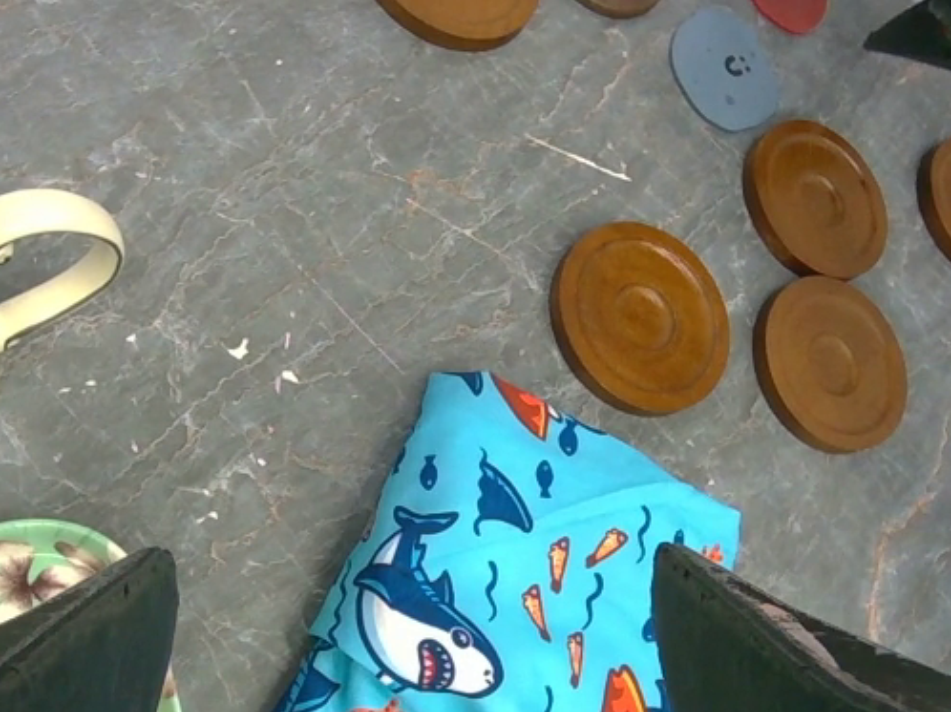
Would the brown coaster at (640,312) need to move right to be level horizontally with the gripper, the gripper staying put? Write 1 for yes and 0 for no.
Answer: 0
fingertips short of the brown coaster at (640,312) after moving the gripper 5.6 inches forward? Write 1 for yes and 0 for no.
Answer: 1
